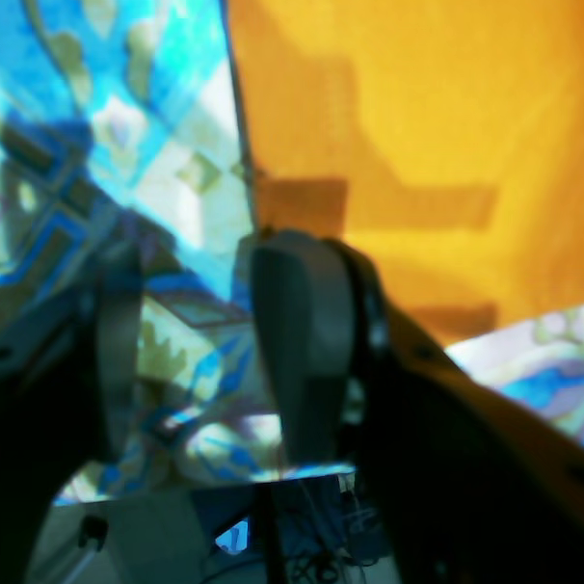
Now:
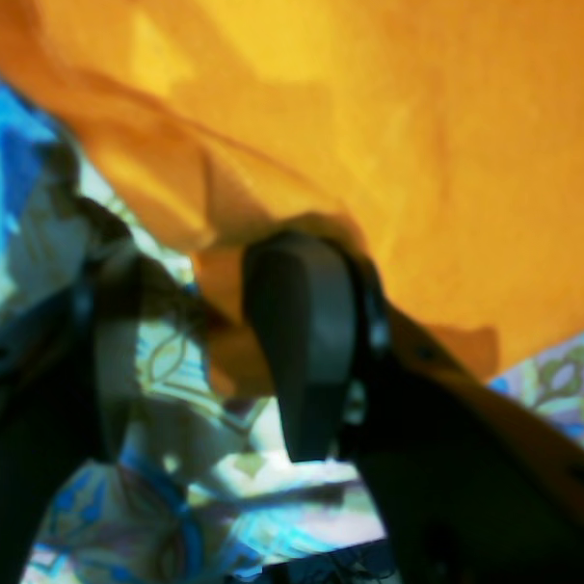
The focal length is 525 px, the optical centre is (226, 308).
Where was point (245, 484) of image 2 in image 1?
hidden
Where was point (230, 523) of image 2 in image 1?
hidden
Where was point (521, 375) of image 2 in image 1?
out of view
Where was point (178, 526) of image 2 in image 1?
hidden
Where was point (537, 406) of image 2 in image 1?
out of view
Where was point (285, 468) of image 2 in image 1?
hidden
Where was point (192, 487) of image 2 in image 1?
hidden
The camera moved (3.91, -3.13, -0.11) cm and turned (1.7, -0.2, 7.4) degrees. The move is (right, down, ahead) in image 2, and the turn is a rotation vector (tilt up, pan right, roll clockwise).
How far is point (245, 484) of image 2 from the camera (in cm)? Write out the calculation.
Match in image 1: hidden, so can't triangulate
Estimated depth ≈ 13.8 cm
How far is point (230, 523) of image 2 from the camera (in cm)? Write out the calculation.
Match in image 1: hidden, so can't triangulate
Estimated depth ≈ 14.3 cm
